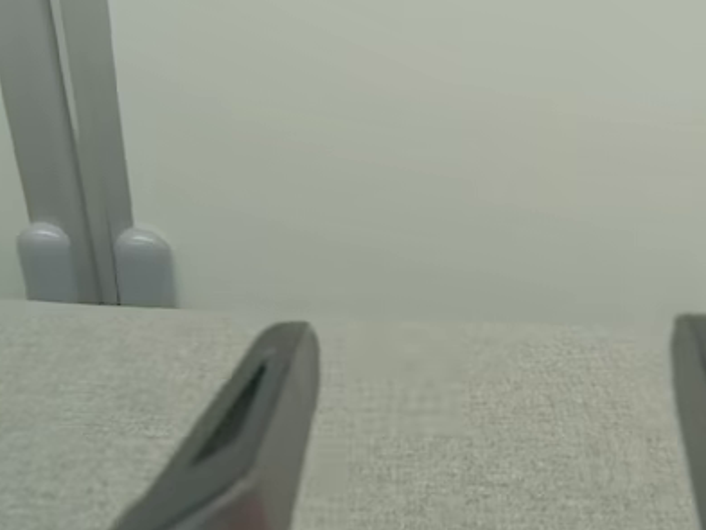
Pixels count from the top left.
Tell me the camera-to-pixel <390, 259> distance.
666 mm.
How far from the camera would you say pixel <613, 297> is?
Pixel <613, 297> sits about 664 mm away.
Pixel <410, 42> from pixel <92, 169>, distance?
About 245 mm, straight-line.
